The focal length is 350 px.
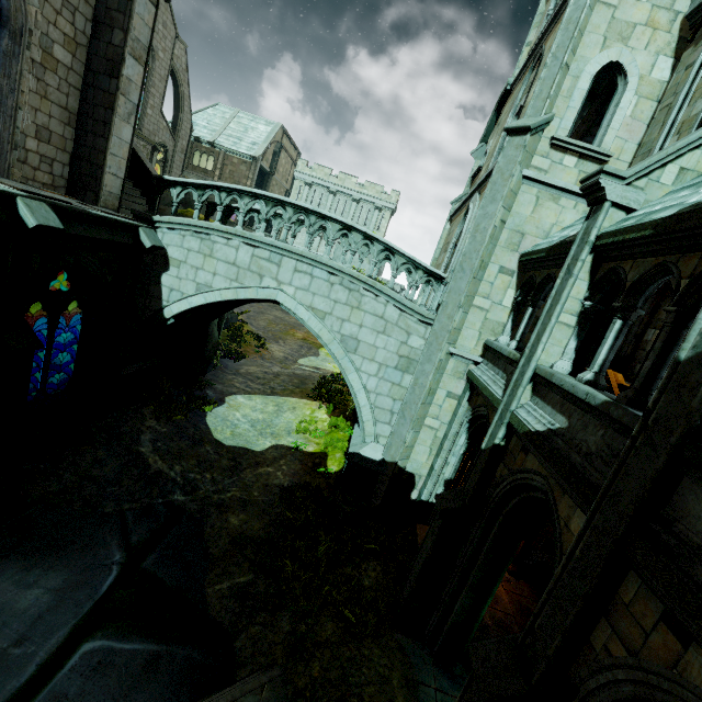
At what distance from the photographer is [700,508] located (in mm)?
2973

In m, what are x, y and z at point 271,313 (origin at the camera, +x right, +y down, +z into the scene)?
(-8.15, -3.88, 35.97)

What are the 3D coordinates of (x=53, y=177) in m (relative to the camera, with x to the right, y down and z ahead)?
(-8.29, -4.84, 9.77)

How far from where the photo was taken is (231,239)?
10.1m

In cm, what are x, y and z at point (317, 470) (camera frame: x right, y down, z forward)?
(-111, 394, 1161)

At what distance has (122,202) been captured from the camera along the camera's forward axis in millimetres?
11438

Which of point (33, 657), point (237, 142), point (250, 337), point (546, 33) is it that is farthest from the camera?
point (237, 142)

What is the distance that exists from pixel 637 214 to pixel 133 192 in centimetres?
1449

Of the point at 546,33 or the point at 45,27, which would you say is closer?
the point at 45,27

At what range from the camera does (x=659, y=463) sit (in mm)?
3168

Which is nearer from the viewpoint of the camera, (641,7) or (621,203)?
(621,203)

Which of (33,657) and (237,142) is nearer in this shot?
(33,657)

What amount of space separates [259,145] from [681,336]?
49981mm

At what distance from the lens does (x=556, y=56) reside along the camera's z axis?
8258mm

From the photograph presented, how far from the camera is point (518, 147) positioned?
8398 millimetres

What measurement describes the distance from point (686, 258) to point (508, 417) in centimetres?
341

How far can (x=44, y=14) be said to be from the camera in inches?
326

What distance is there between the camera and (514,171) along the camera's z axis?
8406 mm

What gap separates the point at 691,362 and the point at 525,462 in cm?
312

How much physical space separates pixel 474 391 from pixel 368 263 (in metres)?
38.3

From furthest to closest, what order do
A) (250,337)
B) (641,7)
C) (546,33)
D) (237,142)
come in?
(237,142) > (250,337) > (546,33) > (641,7)

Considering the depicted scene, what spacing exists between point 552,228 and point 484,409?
4954 millimetres

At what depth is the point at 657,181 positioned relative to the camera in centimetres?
558
